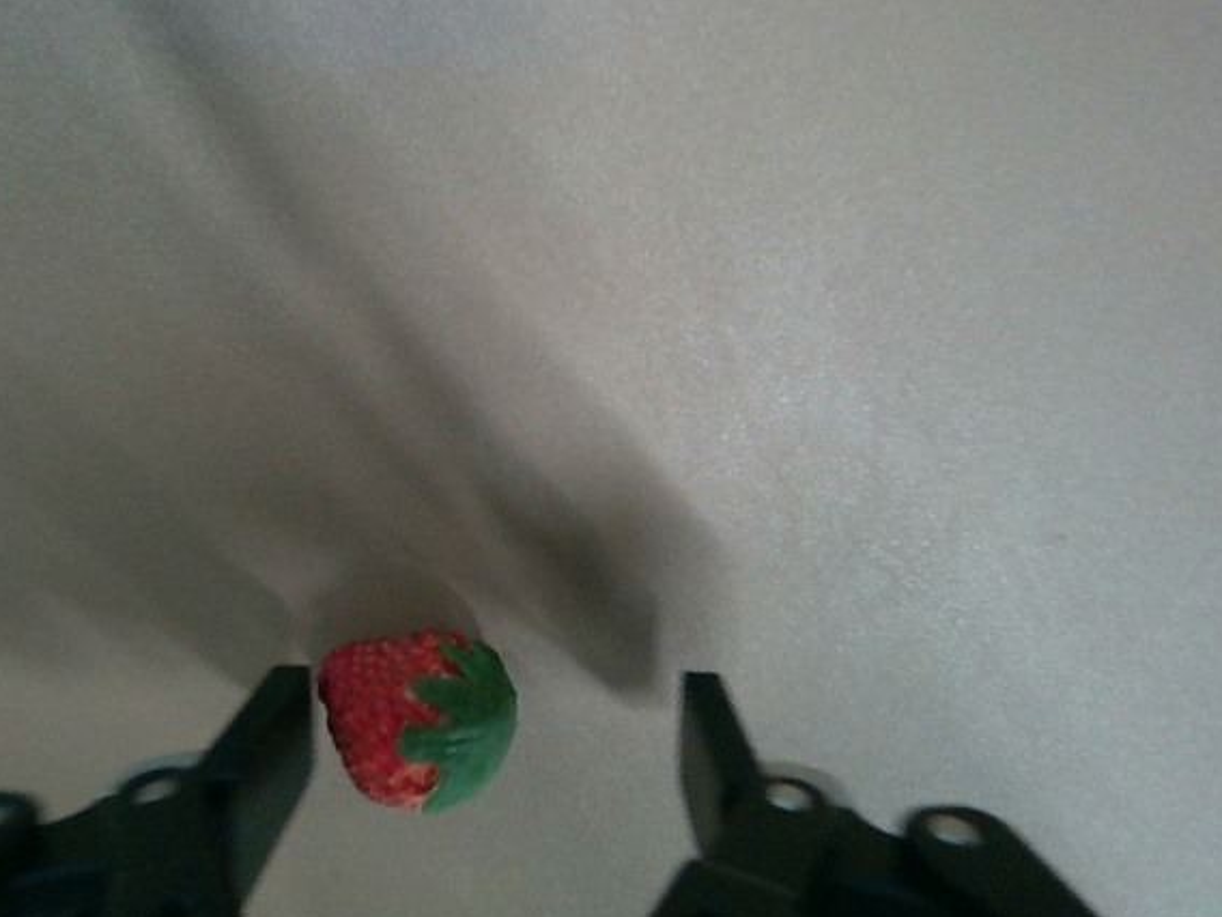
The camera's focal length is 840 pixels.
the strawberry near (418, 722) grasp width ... 3.1 centimetres
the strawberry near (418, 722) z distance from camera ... 13.7 centimetres
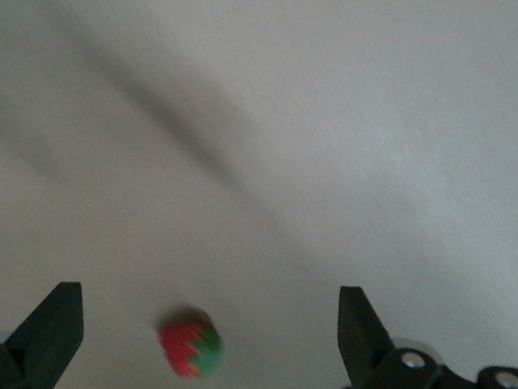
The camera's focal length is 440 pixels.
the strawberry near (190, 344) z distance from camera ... 25.7 centimetres
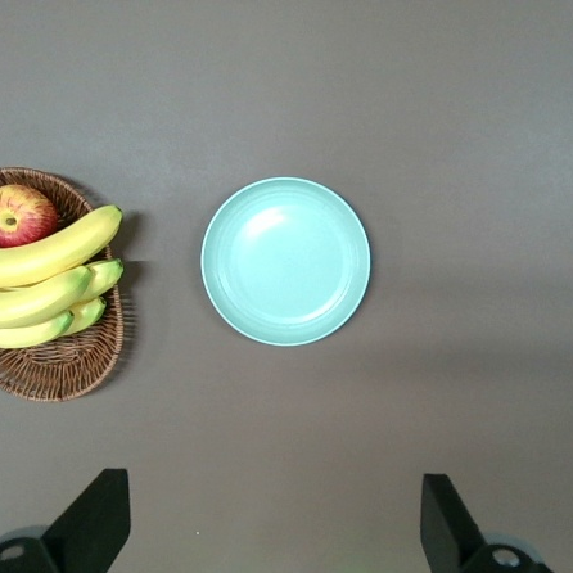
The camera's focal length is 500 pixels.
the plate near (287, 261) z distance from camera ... 60.3 centimetres
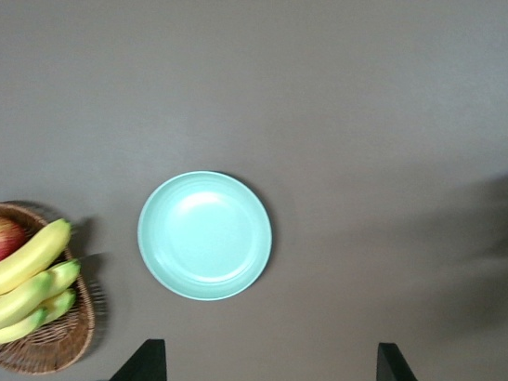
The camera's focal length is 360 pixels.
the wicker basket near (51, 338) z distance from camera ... 58.3 centimetres
